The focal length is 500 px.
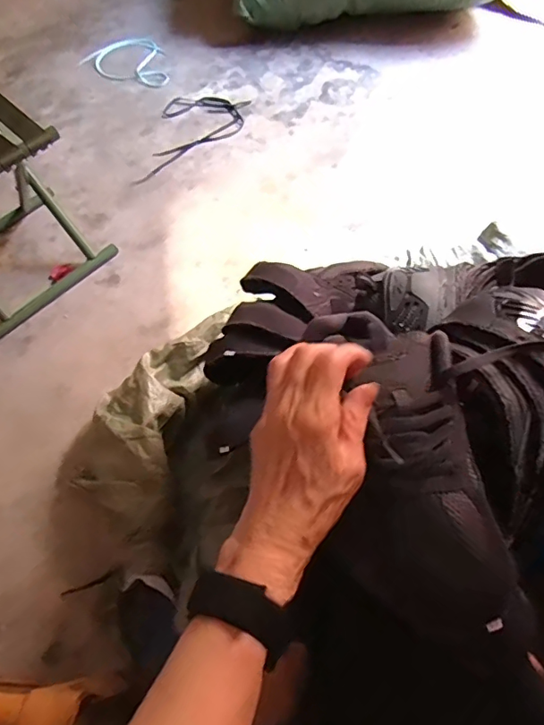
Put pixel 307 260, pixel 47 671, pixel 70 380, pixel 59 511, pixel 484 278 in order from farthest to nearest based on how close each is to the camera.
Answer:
pixel 307 260 > pixel 70 380 > pixel 59 511 > pixel 47 671 > pixel 484 278

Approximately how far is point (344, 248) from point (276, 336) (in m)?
0.60

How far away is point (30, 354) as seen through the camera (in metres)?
0.95

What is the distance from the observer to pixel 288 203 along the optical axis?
1.09m

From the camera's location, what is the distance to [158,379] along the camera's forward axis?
77.0 cm

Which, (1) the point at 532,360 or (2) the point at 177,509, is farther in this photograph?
(2) the point at 177,509

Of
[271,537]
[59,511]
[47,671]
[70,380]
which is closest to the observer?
[271,537]

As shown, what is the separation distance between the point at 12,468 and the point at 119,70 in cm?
109.6

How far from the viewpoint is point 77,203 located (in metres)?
1.16

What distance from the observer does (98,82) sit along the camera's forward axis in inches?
52.81

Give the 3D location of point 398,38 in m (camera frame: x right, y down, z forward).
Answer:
(0.343, -0.876, 1.357)

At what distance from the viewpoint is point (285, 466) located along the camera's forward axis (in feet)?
1.00

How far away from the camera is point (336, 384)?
0.31 metres

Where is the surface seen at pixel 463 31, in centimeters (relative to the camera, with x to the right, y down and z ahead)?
(51.9, -89.9, 136.3)

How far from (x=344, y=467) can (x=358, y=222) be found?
0.88m

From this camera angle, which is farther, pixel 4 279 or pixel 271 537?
pixel 4 279

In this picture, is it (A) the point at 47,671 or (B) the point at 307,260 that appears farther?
(B) the point at 307,260

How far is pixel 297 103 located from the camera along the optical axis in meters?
1.25

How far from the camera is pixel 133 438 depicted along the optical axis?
2.305 ft

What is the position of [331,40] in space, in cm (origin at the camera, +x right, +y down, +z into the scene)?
(16.2, -87.4, 136.2)

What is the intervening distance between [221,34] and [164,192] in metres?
0.77

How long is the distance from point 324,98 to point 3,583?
1243 mm

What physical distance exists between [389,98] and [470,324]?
99.7cm
